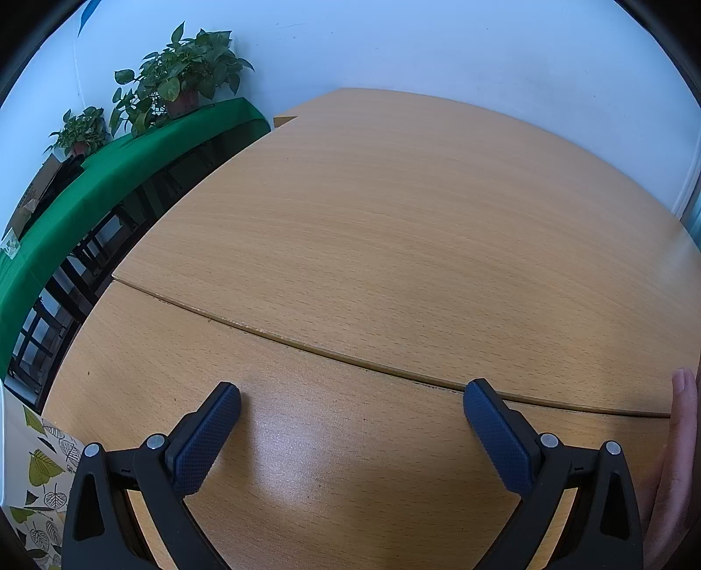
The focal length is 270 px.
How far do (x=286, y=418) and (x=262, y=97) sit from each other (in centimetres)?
99.0

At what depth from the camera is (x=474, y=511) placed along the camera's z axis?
7.8cm

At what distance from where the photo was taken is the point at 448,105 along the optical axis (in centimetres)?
49.3

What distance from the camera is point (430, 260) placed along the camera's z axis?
15.9 cm

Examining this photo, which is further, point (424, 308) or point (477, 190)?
point (477, 190)

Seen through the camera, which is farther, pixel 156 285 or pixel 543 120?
pixel 543 120

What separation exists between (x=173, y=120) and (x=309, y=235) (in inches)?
36.30

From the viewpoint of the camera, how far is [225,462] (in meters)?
0.094

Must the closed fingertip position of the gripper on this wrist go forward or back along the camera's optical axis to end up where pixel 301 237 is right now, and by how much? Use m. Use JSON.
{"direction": "forward", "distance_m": 0.043}

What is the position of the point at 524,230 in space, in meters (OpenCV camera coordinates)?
(0.143, -0.060, 0.181)

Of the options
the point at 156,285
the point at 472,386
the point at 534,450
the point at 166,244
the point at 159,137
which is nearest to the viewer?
the point at 534,450

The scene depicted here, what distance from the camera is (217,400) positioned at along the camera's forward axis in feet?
0.299

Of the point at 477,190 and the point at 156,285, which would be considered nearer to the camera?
the point at 156,285

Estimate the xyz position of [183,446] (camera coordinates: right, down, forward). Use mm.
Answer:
(-52, 45, 63)

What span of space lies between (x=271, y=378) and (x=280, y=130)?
358 millimetres

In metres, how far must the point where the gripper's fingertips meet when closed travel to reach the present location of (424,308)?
0.051

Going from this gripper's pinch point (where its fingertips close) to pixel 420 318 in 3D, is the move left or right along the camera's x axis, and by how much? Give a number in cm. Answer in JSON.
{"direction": "right", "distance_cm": 3.6}

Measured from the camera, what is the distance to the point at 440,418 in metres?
0.105

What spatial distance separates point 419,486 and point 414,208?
18.0cm

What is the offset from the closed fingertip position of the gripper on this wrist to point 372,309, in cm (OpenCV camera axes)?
(1.2, -3.2, 0.8)

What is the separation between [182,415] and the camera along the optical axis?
0.104 meters

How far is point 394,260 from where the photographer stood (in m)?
0.159

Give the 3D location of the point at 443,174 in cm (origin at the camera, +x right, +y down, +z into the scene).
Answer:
(9.1, -12.7, 23.2)

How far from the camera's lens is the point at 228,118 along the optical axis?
66.4cm

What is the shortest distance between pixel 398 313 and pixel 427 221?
0.279 feet

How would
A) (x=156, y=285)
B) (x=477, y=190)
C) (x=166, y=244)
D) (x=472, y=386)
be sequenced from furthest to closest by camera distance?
(x=477, y=190), (x=166, y=244), (x=156, y=285), (x=472, y=386)
